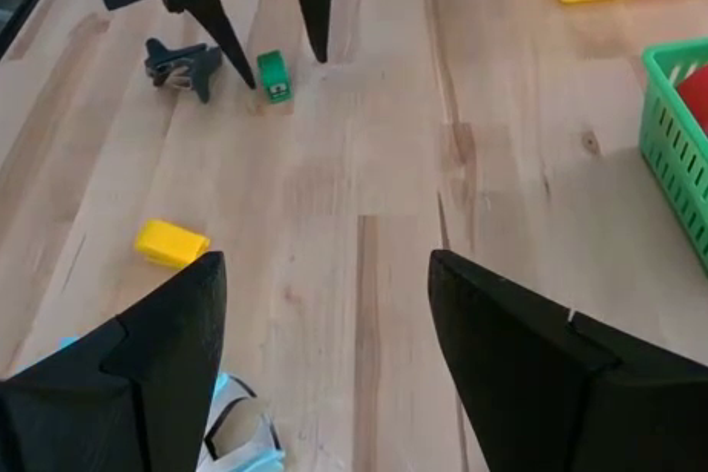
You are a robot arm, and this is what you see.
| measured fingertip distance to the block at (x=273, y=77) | 24.2 cm |
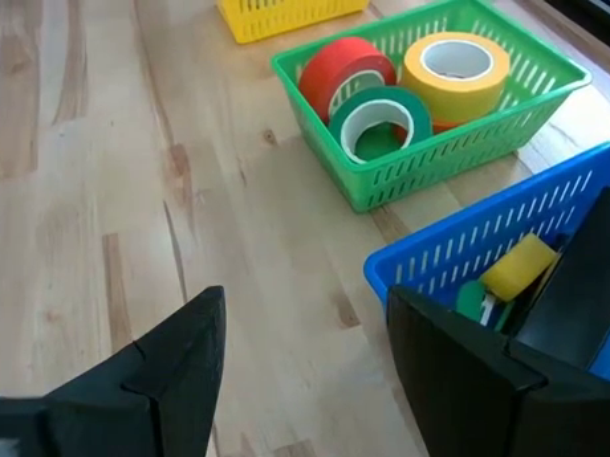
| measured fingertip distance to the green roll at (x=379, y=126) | 21.0 cm |
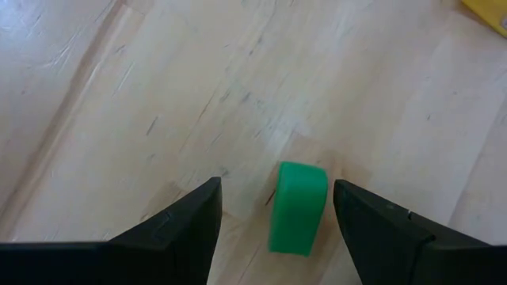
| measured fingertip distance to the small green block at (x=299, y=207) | 1.1 cm |
